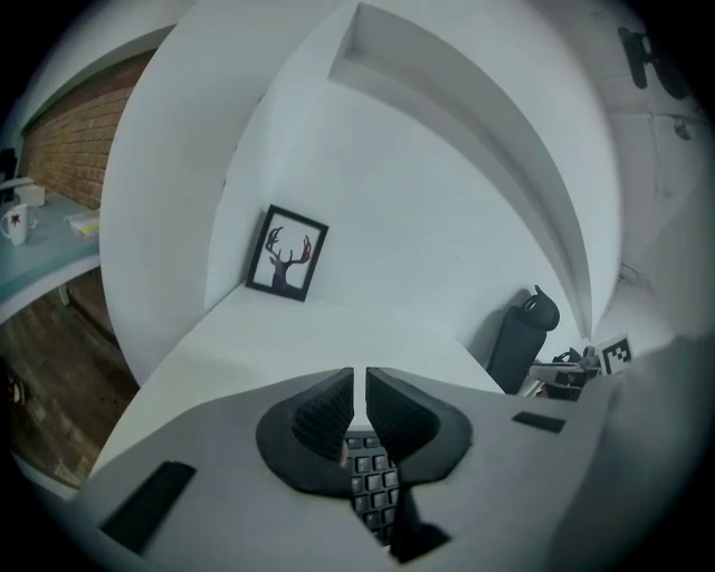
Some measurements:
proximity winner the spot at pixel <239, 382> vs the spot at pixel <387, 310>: spot at pixel <239, 382>
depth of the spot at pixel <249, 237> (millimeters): 334
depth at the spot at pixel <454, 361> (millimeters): 457
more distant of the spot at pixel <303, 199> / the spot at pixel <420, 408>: spot at pixel <303, 199>
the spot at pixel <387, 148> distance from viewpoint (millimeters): 353
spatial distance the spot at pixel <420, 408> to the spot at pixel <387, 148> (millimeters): 497
